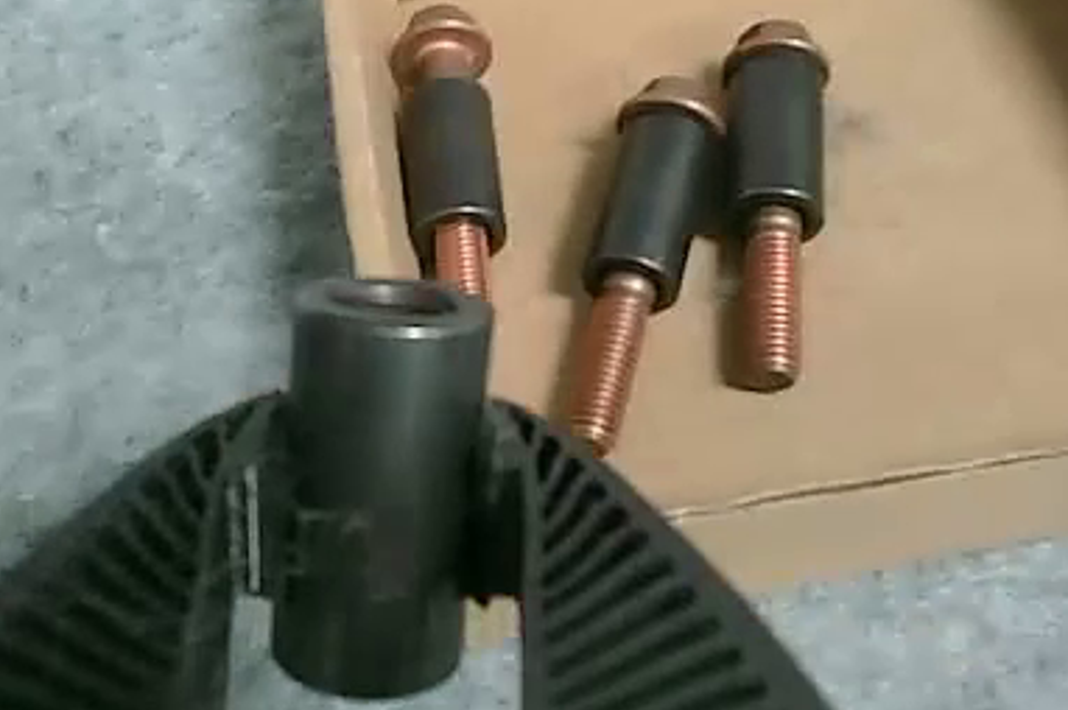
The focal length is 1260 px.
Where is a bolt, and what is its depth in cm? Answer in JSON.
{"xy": [778, 71], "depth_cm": 23.6}
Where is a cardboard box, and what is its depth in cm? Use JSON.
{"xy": [1058, 272], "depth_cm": 21.7}
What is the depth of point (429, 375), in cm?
11.5
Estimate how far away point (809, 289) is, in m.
0.222
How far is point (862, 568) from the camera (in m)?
0.188
